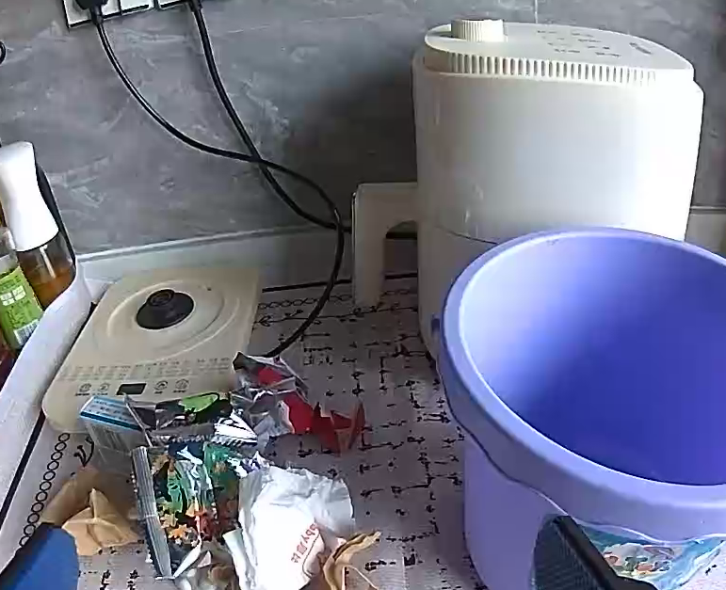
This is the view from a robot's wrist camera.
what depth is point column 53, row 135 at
0.520 m
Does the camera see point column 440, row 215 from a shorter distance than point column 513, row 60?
no
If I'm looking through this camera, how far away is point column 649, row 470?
0.341 m
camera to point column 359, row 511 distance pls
0.359 m
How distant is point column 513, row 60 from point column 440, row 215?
0.121 m
